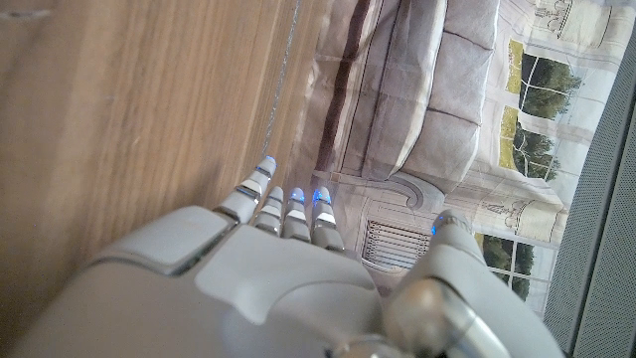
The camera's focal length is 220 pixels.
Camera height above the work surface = 9 centimeters.
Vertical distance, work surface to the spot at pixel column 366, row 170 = 20 centimeters.
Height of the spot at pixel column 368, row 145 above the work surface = 19 centimeters.
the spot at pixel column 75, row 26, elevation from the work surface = 0 centimeters.
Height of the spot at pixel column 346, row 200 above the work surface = 18 centimeters.
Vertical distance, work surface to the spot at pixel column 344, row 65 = 8 centimeters.
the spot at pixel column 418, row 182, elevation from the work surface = 35 centimeters.
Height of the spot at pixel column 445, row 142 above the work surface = 37 centimeters.
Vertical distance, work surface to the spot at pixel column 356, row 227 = 22 centimeters.
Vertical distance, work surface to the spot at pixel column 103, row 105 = 0 centimeters.
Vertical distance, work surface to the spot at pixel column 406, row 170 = 30 centimeters.
